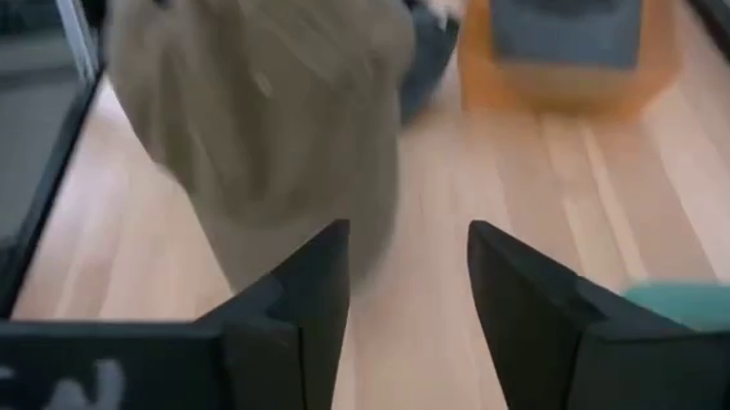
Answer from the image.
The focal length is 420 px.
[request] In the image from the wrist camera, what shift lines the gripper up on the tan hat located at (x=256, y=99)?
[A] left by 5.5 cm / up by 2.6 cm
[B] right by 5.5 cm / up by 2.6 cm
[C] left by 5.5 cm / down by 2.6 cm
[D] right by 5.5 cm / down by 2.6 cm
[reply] A
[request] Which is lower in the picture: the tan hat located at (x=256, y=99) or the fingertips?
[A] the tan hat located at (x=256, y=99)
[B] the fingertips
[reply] B
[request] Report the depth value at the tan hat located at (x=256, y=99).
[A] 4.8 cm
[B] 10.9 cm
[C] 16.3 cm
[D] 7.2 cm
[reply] C
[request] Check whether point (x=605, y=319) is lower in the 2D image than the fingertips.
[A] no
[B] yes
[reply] B
